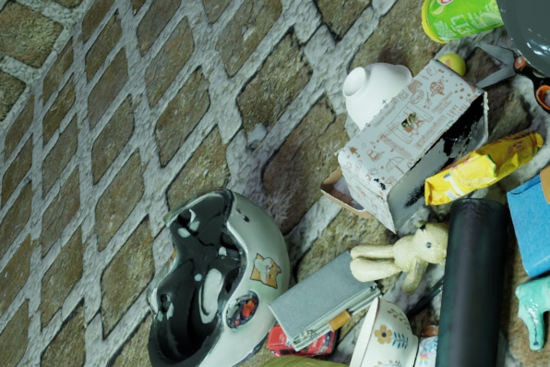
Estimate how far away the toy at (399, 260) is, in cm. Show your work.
Edge pixels: (351, 273), (448, 239)
Actual span: about 12.5 cm
Span in the image = sqrt((448 - 351)^2 + (273 - 239)^2) = 103 px
Focal length: about 850 px
Distance = focal length * actual span / span in the image = 850 * 12.5 / 103 = 103.2 cm
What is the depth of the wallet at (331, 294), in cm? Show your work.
Edge pixels: (287, 342), (376, 282)
Actual span: about 13.9 cm
Span in the image = sqrt((376 - 287)^2 + (342 - 282)^2) = 107 px
Distance = focal length * actual span / span in the image = 850 * 13.9 / 107 = 110.4 cm
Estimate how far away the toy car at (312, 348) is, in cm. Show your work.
Edge pixels: (266, 339), (336, 346)
Actual span: about 9.4 cm
Span in the image = sqrt((336 - 266)^2 + (346 - 339)^2) = 70 px
Distance = focal length * actual span / span in the image = 850 * 9.4 / 70 = 114.1 cm
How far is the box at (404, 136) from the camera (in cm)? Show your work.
Edge pixels: (475, 86), (357, 211)
Actual span: about 21.3 cm
Span in the image = sqrt((475 - 357)^2 + (211 - 86)^2) = 172 px
Distance = focal length * actual span / span in the image = 850 * 21.3 / 172 = 105.3 cm
